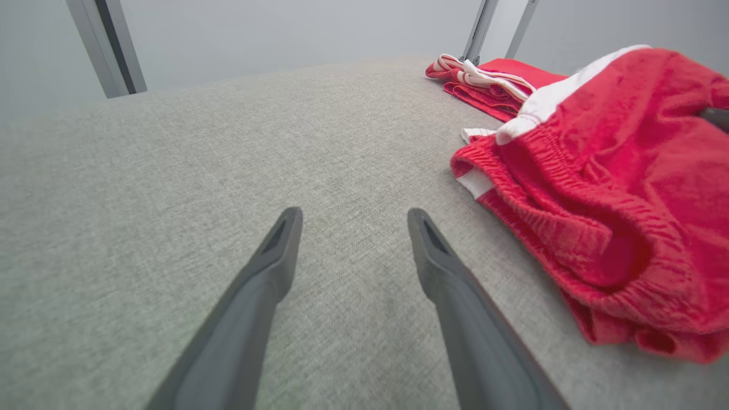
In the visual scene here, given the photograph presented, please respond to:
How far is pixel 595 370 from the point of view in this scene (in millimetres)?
108

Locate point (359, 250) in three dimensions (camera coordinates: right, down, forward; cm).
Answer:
(-0.3, 2.5, 12.7)

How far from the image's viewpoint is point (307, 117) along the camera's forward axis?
0.684 ft

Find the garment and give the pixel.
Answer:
[615, 188]

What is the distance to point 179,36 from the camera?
485mm

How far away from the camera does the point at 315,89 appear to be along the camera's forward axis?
0.250 m

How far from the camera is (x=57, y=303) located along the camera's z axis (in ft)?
0.309

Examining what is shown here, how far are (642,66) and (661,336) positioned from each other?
5.78 inches

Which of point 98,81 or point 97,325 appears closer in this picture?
point 97,325

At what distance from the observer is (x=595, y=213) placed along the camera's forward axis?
12.1 cm

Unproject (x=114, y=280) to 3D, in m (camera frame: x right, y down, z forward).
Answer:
(-0.095, 0.032, 0.103)

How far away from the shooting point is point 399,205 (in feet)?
0.496

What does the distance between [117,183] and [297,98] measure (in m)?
0.138

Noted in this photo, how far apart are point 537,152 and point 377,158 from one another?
0.288 ft

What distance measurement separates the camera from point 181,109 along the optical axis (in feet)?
0.654

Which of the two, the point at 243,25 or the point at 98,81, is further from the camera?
the point at 243,25

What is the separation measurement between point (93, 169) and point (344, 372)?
0.165 m

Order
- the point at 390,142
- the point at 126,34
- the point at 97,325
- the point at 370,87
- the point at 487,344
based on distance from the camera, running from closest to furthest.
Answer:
the point at 487,344, the point at 97,325, the point at 390,142, the point at 370,87, the point at 126,34
